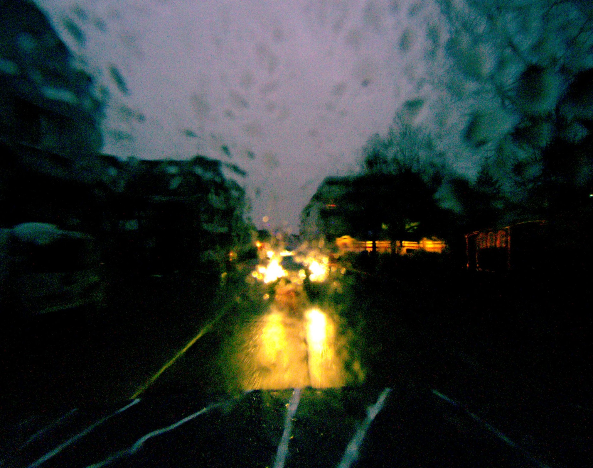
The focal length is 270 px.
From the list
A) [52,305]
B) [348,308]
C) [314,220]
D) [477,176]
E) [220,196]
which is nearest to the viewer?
[52,305]

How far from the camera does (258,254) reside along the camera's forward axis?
48.0 meters

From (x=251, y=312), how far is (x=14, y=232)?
22.8 ft

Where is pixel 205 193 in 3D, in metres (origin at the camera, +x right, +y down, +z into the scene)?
(-6.65, -2.91, 19.96)

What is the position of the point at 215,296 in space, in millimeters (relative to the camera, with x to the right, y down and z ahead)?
(-2797, 2176, 9105)

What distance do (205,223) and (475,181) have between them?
783 inches

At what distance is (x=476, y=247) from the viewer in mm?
13549

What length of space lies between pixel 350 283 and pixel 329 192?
108 feet

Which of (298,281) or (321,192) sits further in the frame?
(321,192)

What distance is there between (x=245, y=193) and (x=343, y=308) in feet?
93.0

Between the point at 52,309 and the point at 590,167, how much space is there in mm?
10113

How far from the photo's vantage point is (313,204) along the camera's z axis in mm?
49346

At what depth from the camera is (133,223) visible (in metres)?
19.6

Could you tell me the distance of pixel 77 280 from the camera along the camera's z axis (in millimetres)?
4544

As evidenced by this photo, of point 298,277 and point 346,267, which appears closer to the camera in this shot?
point 298,277

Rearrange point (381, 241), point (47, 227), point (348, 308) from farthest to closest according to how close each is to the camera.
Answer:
point (381, 241) → point (47, 227) → point (348, 308)

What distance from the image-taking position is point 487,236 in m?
11.8

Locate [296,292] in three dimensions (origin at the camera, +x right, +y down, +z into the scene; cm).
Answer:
(-1, 209, 941)

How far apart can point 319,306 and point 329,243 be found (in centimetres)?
3727

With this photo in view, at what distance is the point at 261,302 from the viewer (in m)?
8.56

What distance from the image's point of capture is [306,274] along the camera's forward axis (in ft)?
29.9

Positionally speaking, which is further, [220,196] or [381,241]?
[381,241]

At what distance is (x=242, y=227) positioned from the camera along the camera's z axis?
32.7 metres
